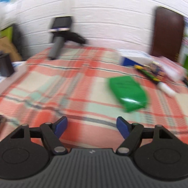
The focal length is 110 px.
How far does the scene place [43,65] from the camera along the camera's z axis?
298 millimetres

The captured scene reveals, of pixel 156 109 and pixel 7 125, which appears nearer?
pixel 7 125

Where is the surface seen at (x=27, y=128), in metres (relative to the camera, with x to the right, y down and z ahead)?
(-0.058, 0.031, 0.078)

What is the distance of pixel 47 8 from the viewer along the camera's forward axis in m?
0.363

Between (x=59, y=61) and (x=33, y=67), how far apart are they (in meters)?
0.085

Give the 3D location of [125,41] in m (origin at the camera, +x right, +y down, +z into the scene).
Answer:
(0.142, -0.237, 0.434)

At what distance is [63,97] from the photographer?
7.66 inches

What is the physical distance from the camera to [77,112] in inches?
6.71

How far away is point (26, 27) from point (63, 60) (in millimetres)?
401

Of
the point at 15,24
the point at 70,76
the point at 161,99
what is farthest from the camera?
the point at 15,24

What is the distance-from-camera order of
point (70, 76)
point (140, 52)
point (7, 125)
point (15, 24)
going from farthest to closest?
point (15, 24)
point (140, 52)
point (70, 76)
point (7, 125)

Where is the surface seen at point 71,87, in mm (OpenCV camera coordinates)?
(-46, -14, 217)

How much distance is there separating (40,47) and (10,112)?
483 millimetres

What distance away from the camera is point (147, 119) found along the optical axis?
0.532 feet

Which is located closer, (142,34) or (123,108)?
(123,108)

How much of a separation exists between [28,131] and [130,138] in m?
0.083

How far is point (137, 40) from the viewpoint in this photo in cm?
41.8

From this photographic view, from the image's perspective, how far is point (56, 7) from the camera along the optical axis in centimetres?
36.2

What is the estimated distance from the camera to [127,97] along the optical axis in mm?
172

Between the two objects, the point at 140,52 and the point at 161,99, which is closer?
the point at 161,99

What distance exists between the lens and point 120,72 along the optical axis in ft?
0.882

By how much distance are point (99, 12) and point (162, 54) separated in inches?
13.52

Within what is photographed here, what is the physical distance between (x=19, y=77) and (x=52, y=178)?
0.975ft
